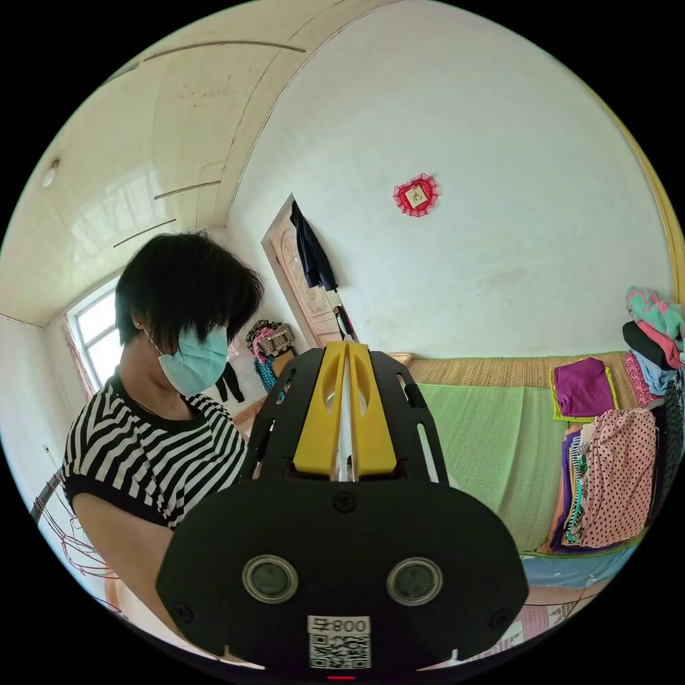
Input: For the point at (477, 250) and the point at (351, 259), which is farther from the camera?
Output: The point at (351, 259)
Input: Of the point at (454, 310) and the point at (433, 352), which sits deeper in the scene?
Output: The point at (433, 352)
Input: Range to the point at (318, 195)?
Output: 1.96m
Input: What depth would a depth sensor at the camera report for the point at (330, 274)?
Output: 2.33m
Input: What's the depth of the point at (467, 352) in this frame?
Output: 1.59m
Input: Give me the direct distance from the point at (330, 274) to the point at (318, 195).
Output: 0.99m
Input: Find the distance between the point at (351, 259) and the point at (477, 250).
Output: 1.30m
